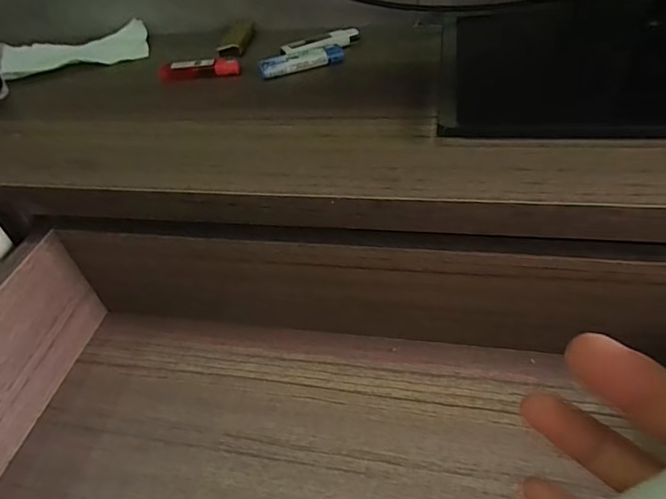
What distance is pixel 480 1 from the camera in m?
0.487

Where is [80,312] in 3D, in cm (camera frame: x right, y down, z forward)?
(-23.4, 5.9, 44.8)

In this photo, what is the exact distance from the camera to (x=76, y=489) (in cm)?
35.8

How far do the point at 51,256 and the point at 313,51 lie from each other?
297 millimetres

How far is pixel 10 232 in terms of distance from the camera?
42.9cm

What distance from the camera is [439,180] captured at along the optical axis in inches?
12.33

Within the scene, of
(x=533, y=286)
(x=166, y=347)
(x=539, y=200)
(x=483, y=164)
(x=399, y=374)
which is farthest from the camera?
(x=166, y=347)

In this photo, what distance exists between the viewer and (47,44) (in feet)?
1.814

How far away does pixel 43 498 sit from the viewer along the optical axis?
355mm

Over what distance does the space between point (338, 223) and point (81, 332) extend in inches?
11.21

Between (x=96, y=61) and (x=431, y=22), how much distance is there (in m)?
0.360

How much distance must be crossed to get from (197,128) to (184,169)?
0.063 m

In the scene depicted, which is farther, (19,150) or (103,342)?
(103,342)

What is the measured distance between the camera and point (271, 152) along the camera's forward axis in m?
0.358

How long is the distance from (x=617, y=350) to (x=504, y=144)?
234 mm

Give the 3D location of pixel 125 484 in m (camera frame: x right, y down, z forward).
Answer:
(-0.154, 0.175, 0.357)

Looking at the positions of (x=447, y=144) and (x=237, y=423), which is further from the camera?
(x=237, y=423)

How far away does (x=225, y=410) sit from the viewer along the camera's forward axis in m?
0.390

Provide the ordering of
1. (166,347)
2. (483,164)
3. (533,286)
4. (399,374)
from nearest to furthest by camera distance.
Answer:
1. (483,164)
2. (533,286)
3. (399,374)
4. (166,347)

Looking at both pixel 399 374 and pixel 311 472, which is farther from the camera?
pixel 399 374

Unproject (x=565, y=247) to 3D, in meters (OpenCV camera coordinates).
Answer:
(0.155, -0.001, 0.320)

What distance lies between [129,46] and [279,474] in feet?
1.550

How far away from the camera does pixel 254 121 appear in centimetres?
39.7
